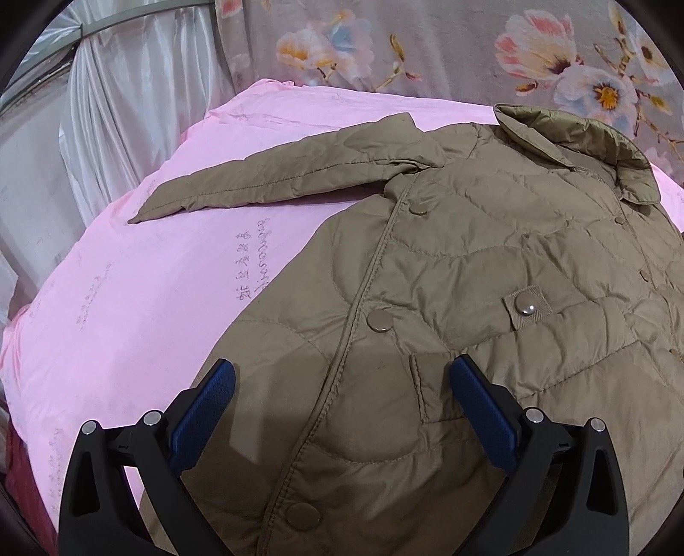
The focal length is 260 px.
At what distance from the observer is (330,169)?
238mm

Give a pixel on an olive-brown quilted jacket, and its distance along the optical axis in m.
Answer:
(470, 265), 0.132 m

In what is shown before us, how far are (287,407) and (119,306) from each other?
21.0cm

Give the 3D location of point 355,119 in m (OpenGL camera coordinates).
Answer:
(0.020, 0.279, -0.380)

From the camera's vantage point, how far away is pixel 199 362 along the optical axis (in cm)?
14.2

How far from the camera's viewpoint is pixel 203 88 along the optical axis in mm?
454

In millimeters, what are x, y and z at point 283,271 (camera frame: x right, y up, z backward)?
(-34, 9, -150)

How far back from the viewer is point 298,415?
99 mm

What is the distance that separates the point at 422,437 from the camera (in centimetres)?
8.4

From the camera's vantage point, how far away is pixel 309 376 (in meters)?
0.110

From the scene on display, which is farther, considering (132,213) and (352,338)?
(132,213)

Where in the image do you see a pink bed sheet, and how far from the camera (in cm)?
(141, 291), 19.3 cm

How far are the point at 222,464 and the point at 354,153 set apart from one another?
0.267 metres

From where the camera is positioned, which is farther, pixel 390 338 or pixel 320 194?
pixel 320 194

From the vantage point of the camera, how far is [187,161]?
0.378 meters

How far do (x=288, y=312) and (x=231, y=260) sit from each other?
0.318ft

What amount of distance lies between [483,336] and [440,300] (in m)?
0.028

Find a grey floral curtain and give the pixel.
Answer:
[427, 46]

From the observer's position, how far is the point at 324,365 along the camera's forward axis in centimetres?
11.2

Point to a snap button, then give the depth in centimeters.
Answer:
[380, 321], 12.1 centimeters

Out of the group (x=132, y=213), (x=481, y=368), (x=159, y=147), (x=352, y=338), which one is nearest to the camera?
(x=481, y=368)
